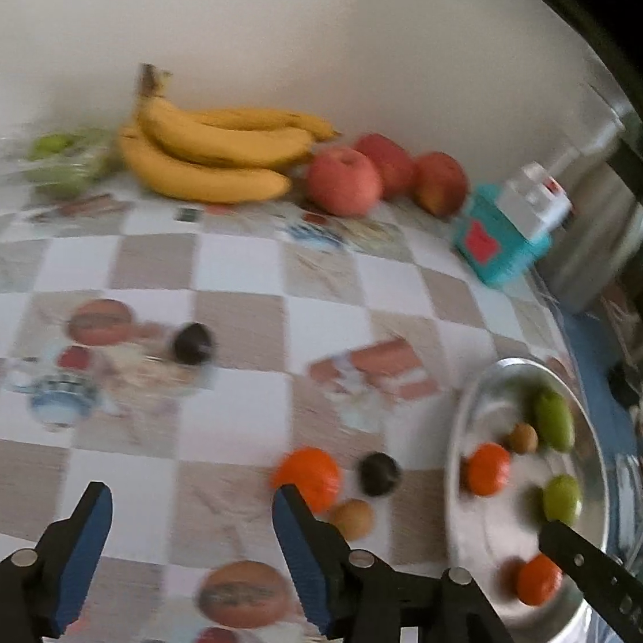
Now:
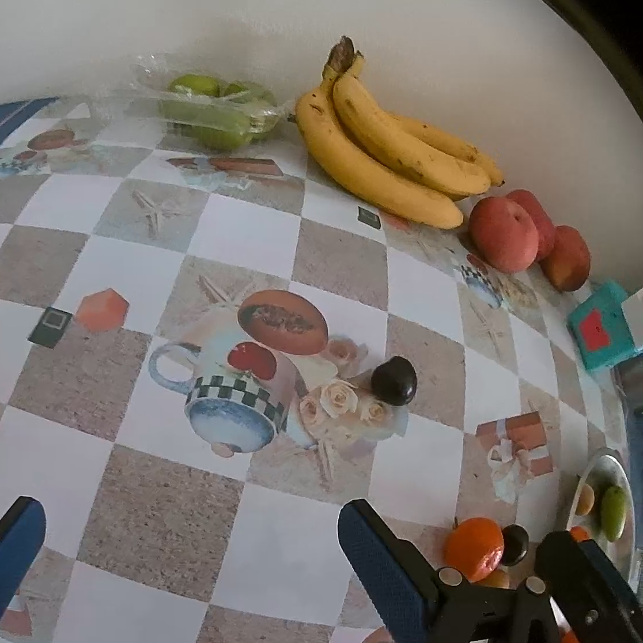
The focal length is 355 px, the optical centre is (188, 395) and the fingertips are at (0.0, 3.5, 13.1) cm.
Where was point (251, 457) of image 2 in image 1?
[75, 430]
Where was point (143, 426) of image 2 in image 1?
[3, 422]
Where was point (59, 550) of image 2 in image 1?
out of view
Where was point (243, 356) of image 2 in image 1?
[66, 357]
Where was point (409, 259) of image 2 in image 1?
[224, 238]
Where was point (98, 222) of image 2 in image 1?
out of view
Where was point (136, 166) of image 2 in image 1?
[3, 231]
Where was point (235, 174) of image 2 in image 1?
[75, 216]
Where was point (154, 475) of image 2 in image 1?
[11, 454]
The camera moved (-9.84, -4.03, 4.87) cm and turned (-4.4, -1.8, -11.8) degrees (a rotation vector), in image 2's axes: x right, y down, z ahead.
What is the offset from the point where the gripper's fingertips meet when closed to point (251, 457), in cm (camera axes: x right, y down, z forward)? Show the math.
Same point in image 1: (75, 430)
Lens distortion: small
With the camera's turn undone = (75, 430) rotated by (4.4, 1.8, 11.8) degrees = (85, 380)
Disparity in x = 85 − 251 = -166 px
Pixels from centre = 85 − 188 = -103 px
Depth = (focal length × move right − pixels from centre × move ahead) ÷ disparity = (355 × (-9.84) − (-103) × 4.87) ÷ (-166) = (-3493.2 − (-501.61)) ÷ (-166) = -2991.59 ÷ (-166) = 18.0 cm
Right of the camera = (x − centre x) × depth ÷ focal length = (251 − 188) × 18.0 ÷ 355 = 3.2 cm
Down from the camera = (y − centre y) × depth ÷ focal length = (457 − 395) × 18.0 ÷ 355 = 3.1 cm
Offset = (right, down, depth) − fingertips = (3.2, 3.1, 18.0) − (0.0, 3.5, 13.1) = (3.2, -0.4, 4.9) cm
Between the fingers? no
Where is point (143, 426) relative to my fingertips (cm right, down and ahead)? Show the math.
Same point in image 1: (3, 422)
Lens distortion: too large to triangulate
Depth ≈ 17.6 cm
Right of the camera = (x − centre x) × depth ÷ focal length = (143 − 188) × 17.6 ÷ 355 = -2.2 cm
Down from the camera = (y − centre y) × depth ÷ focal length = (426 − 395) × 17.6 ÷ 355 = 1.5 cm
Offset = (right, down, depth) − fingertips = (-2.2, 1.5, 17.6) − (0.0, 3.5, 13.1) = (-2.2, -2.0, 4.5) cm
Between the fingers? no
